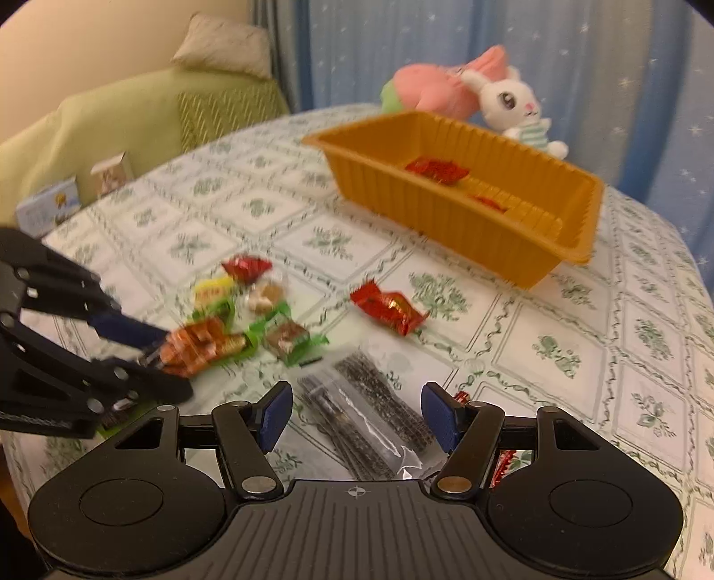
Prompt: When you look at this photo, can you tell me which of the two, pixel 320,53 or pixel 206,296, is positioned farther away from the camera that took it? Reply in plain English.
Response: Farther: pixel 320,53

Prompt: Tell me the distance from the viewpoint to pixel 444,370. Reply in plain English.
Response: Roughly 19 cm from the viewpoint.

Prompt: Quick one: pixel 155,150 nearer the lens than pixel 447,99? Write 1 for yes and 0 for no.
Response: 0

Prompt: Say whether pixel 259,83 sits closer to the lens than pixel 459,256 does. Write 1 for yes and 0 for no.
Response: 0

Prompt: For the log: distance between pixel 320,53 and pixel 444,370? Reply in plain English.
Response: Somewhere around 135 cm.

